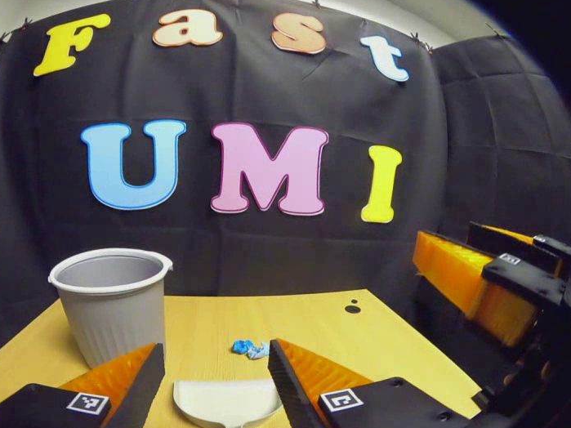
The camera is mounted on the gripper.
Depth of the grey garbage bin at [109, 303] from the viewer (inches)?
~12.0 inches
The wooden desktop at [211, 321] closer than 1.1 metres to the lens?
yes
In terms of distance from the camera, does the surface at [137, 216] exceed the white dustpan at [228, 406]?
yes
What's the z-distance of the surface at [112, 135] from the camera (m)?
~0.579 metres
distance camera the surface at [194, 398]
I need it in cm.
~31.9 centimetres
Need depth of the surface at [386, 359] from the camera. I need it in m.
~0.499 metres
